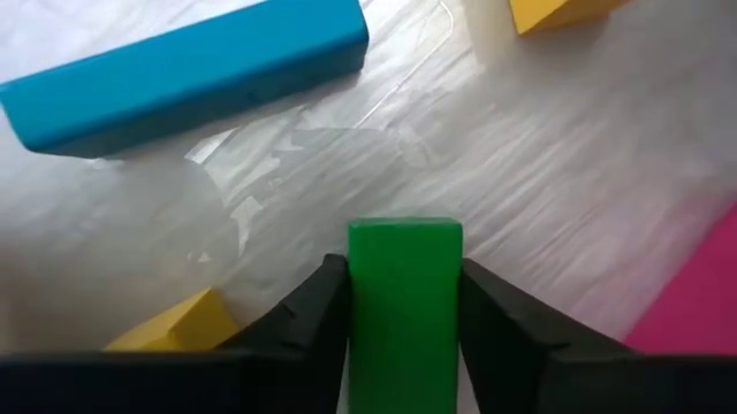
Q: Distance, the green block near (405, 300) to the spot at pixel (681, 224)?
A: 9.3 centimetres.
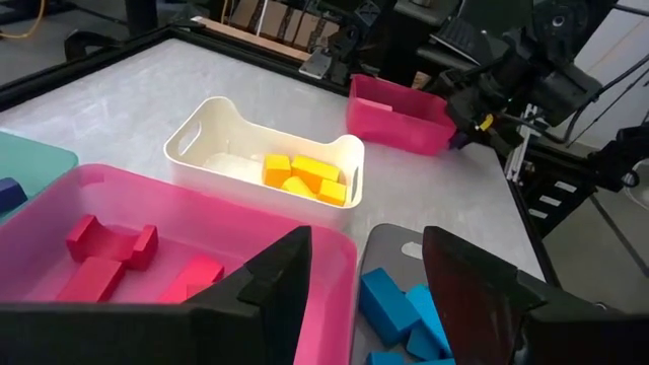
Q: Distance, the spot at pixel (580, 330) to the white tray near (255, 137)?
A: 41.5 centimetres.
